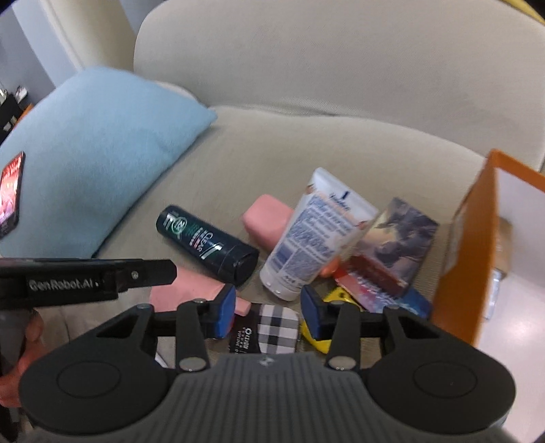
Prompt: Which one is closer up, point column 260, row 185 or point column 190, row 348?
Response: It looks like point column 190, row 348 is nearer.

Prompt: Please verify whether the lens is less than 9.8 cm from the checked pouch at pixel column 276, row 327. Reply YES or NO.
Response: NO

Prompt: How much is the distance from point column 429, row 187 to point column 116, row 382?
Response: Straight line: 32.6 cm.

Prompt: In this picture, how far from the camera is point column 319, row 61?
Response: Maybe 31.9 cm.

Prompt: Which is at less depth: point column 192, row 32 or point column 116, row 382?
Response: Point column 116, row 382 is the nearer one.

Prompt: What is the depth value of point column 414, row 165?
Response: Looks like 28.4 cm.

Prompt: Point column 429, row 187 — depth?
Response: Looks like 26.2 cm.

